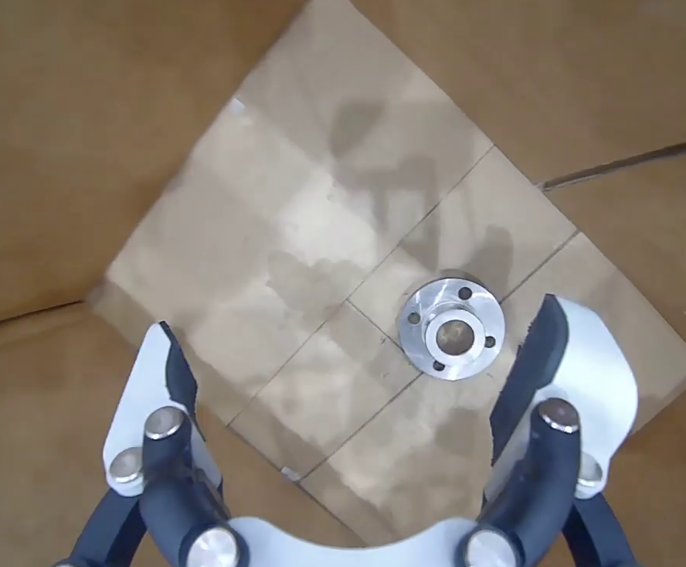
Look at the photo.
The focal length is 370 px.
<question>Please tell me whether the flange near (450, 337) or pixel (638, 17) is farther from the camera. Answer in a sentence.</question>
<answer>The flange near (450, 337), it's more distant.</answer>
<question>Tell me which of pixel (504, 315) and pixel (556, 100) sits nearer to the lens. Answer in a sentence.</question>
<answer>I'd say pixel (556, 100).</answer>
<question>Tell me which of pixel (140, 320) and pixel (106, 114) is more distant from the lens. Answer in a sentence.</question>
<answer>Pixel (140, 320) is more distant.</answer>
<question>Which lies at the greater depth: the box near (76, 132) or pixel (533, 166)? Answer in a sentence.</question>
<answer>Pixel (533, 166) is further away.</answer>
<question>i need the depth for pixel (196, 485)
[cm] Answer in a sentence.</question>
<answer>That's 7.4 centimeters.</answer>
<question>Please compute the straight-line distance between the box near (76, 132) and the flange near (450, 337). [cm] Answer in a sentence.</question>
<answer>I get 18.5 centimeters.</answer>
